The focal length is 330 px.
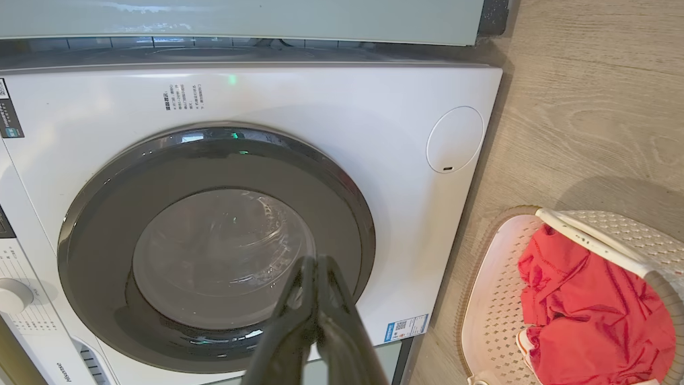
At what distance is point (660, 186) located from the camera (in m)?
0.39

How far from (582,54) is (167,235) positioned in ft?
2.11

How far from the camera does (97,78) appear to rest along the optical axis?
1.219ft

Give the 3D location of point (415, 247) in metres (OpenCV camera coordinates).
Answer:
(0.141, 0.108, 0.659)

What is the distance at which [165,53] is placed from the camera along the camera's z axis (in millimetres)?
416

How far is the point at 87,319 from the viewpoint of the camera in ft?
1.49

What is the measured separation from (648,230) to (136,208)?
0.61 metres

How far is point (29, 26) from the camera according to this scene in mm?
338

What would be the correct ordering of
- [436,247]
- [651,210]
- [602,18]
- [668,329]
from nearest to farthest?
1. [668,329]
2. [651,210]
3. [602,18]
4. [436,247]

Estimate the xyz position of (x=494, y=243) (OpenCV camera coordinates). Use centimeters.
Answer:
(19.5, 6.6, 44.3)

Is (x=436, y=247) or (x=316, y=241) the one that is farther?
(x=436, y=247)

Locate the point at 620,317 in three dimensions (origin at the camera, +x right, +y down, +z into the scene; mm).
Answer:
(306, 137, 374)

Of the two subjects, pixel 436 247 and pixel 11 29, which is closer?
pixel 11 29

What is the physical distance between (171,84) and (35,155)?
7.61 inches

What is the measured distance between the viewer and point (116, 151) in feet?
1.32

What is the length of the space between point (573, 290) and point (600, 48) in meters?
0.30

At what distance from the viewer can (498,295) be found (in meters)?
0.50

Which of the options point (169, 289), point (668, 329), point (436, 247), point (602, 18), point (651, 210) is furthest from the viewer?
point (436, 247)

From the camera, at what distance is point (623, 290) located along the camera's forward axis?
0.38m

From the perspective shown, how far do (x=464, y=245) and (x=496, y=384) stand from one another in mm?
291

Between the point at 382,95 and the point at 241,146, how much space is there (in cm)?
21.9

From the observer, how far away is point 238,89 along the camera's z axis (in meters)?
0.43

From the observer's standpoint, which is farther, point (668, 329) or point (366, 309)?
point (366, 309)
